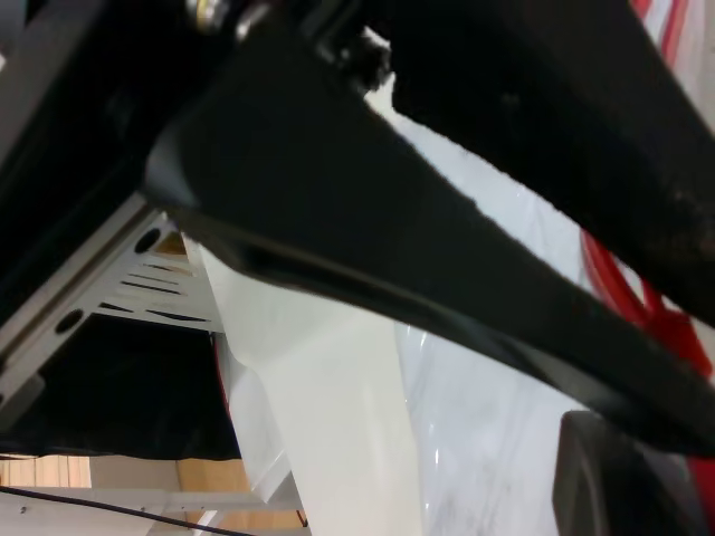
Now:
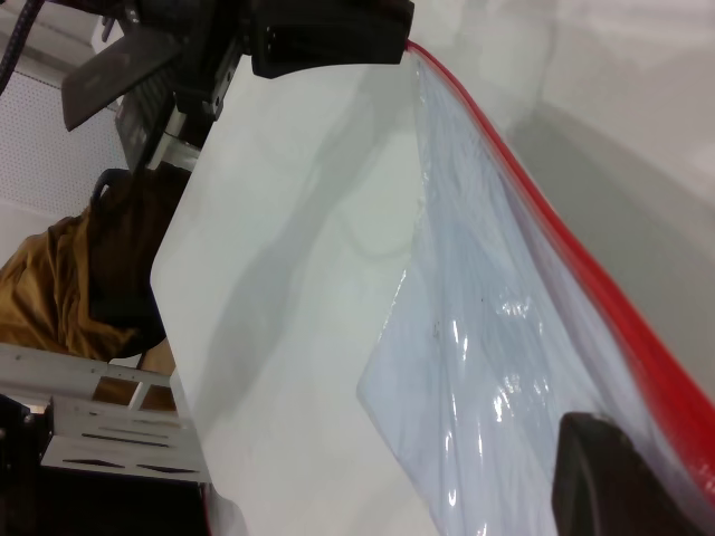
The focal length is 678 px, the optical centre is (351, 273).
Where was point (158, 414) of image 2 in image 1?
[168, 259]
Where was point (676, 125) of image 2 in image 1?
out of view
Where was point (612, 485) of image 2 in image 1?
on the gripper
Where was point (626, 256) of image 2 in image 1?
out of view
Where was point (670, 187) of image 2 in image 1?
out of view
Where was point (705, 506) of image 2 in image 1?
on the gripper
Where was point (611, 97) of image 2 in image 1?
out of view
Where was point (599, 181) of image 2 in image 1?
out of view
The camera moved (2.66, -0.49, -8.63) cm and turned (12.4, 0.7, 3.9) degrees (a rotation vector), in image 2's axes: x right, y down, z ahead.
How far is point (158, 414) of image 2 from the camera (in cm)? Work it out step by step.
Match in image 1: (168, 259)
Lens distortion: small
Without the rotation = (168, 259) rotated by (-12.4, -0.7, -3.9) degrees = (160, 421)
Shift in y = 421 - 414 = 7 px, too small to triangulate
Depth ≈ 122.2 cm
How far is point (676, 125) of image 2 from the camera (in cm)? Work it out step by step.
Match in image 1: out of view, so can't triangulate
Depth ≈ 29.2 cm
